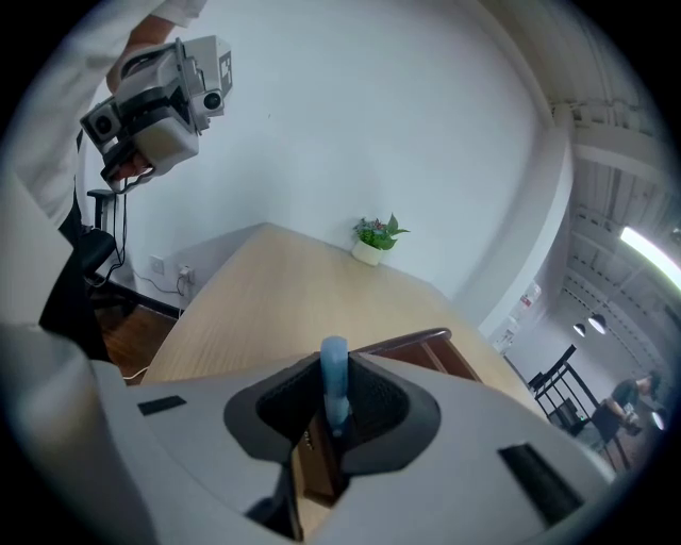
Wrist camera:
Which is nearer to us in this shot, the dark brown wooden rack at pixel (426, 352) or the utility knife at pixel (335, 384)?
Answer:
The utility knife.
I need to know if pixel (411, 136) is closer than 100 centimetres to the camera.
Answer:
Yep.
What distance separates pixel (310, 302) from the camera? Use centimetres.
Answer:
29.6 centimetres.
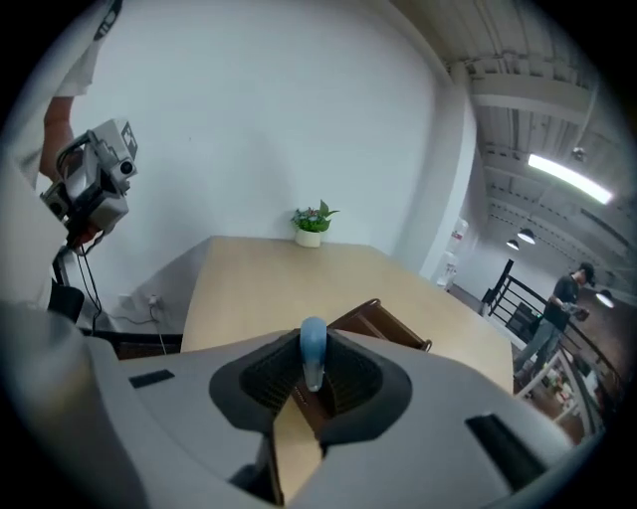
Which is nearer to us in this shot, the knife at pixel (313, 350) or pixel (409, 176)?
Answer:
The knife at pixel (313, 350).
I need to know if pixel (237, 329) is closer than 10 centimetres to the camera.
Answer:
Nope.
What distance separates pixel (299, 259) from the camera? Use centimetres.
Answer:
57.1 centimetres.
